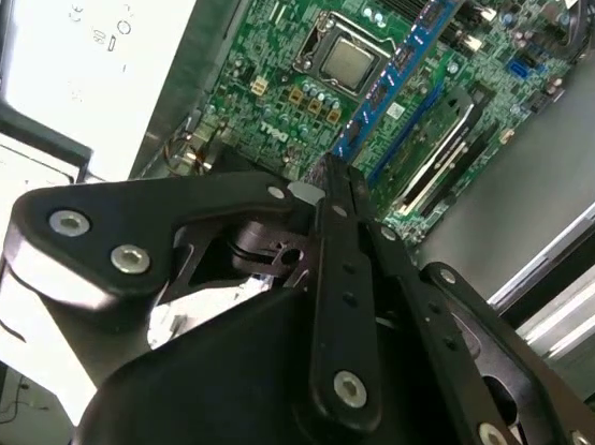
Input: please estimate depth for point (513, 169)
Measure in centimeters.
Output: ~34.7 cm
Input: Which is nearer in depth, point (367, 277) or point (229, 53)?
Output: point (367, 277)
Input: Depth of point (4, 305) from the viewer (centimeters)?
Output: ~8.0 cm
Input: the depth at point (40, 283) (centimeters)?
Output: ~7.2 cm
Input: please estimate depth for point (576, 125)
Measure in centimeters.
Output: ~30.1 cm
Input: What is the true 3D distance from point (403, 426) to point (576, 125) (centimeters)?
Output: ~31.2 cm
Input: Can you tell how far point (403, 426) is from the camera (centimeters)?
Output: ~7.3 cm
